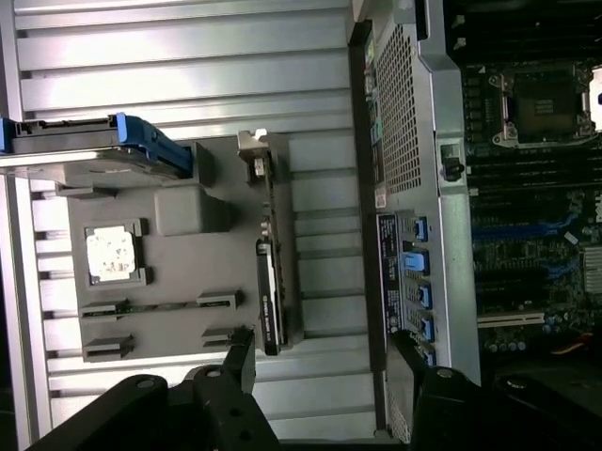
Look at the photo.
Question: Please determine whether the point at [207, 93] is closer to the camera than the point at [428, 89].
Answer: no

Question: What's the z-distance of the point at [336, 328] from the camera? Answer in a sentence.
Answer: That's 37.1 cm.

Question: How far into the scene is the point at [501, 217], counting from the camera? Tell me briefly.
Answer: Approximately 34.9 cm.

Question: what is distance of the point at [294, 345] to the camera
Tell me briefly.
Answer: Roughly 36.5 cm.

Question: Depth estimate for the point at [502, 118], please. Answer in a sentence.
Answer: Its depth is about 34.5 cm.

